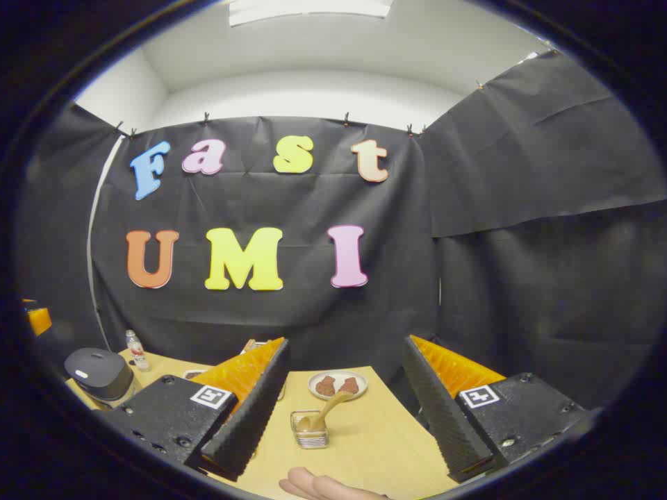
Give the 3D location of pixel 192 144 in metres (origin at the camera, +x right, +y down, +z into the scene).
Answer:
(-0.778, -0.654, 0.900)

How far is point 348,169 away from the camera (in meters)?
1.07

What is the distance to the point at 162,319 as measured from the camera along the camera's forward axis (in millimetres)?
779

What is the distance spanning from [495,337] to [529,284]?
0.29 m

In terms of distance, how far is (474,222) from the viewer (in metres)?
0.80

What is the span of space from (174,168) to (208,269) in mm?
645

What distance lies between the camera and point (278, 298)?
930 millimetres

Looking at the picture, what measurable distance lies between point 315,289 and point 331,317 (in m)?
0.16

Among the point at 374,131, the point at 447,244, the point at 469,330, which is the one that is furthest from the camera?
the point at 374,131

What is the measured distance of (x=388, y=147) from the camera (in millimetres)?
1133

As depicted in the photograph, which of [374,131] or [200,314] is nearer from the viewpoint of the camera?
[200,314]

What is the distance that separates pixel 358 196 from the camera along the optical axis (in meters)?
1.05

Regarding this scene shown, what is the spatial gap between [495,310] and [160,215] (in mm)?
1571

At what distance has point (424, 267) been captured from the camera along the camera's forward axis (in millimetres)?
1021

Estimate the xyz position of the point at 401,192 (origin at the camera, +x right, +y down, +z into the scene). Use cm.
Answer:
(34.8, -34.3, 107.9)

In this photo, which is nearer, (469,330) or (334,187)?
(469,330)

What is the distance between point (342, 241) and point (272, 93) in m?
1.27

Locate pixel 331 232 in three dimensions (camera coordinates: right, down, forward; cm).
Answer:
(-1.1, -8.9, 98.1)

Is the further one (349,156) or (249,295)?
(349,156)

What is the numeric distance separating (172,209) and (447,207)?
4.395 feet

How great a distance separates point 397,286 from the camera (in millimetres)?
1003

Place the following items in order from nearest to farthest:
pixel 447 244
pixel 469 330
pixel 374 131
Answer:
pixel 469 330
pixel 447 244
pixel 374 131

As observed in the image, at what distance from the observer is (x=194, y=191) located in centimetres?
89.2
